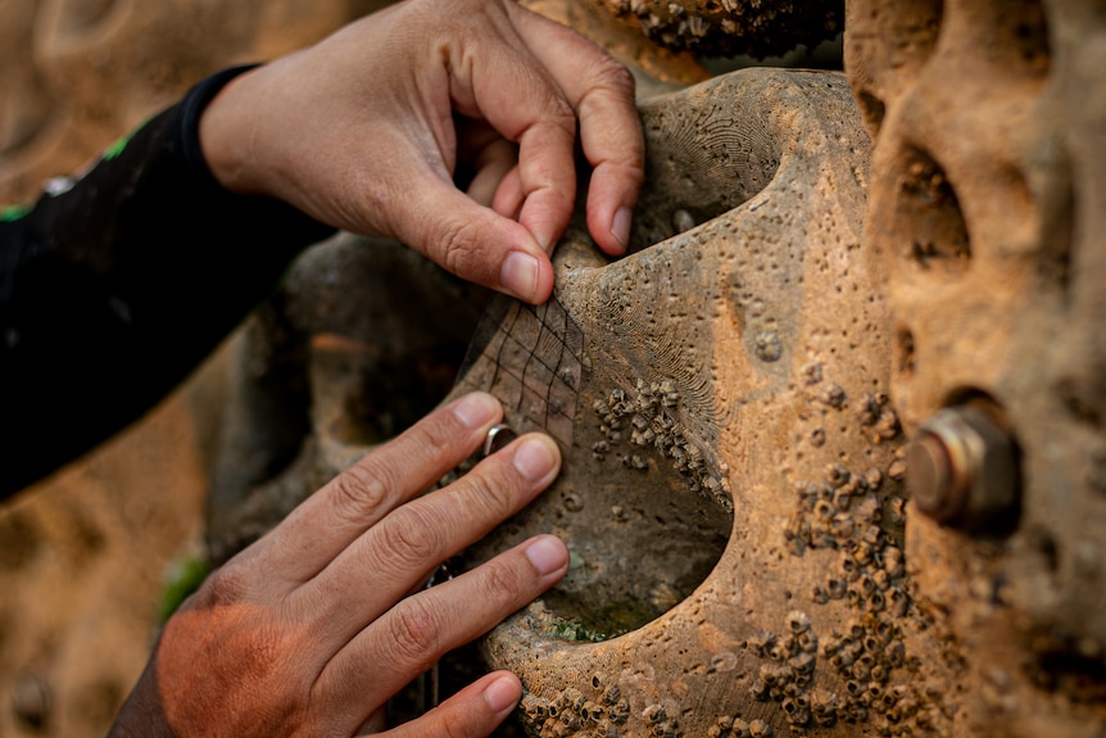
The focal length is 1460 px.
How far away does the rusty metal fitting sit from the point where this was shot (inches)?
17.2 in
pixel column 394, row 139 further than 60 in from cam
nope
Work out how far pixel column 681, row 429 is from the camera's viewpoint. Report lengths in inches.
22.4 in
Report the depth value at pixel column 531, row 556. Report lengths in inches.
23.7 in
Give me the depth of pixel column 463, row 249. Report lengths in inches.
24.3 in
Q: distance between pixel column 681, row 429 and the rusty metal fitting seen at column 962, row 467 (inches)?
6.0 in
